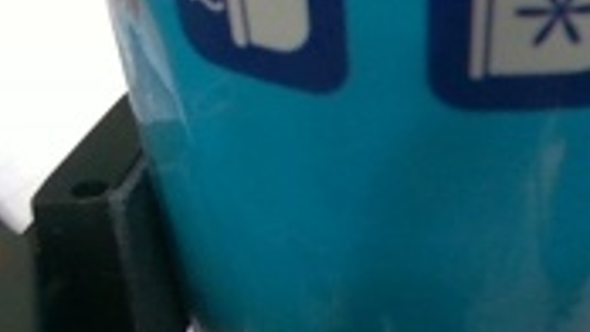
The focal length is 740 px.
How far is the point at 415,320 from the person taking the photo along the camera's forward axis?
0.065 meters

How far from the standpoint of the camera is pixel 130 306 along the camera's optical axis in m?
0.082

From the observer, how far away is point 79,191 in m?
0.082

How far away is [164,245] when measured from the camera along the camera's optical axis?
0.089 m

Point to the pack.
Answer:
(466,154)

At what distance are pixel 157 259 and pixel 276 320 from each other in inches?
0.82

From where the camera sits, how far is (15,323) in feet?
0.225

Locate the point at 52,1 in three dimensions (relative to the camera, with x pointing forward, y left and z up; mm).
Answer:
(322, 101, 70)

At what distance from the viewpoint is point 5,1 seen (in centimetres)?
32.6

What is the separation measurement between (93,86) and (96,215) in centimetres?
25.1

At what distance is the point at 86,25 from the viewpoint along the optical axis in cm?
32.0

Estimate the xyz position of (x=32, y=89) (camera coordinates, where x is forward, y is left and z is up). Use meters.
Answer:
(0.322, 0.108, 0.032)

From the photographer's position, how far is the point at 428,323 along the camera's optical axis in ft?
0.212

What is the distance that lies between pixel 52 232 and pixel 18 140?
258mm
